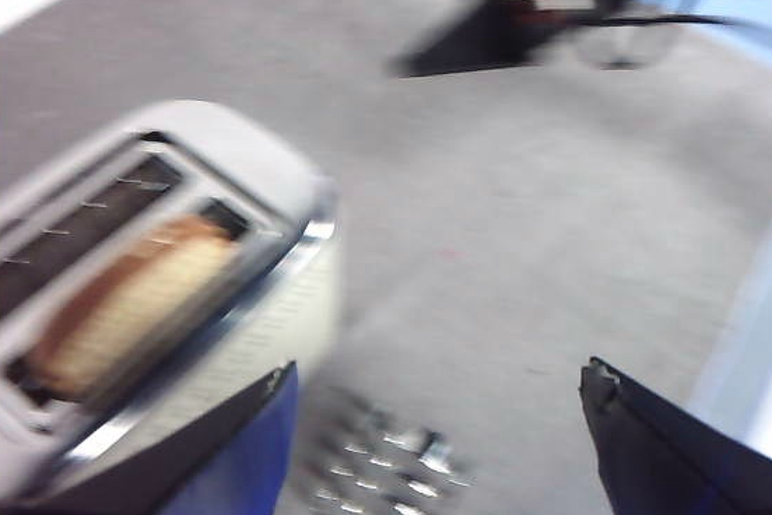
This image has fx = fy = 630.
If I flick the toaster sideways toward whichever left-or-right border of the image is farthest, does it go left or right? Right.
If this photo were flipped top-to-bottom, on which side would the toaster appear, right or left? Left.
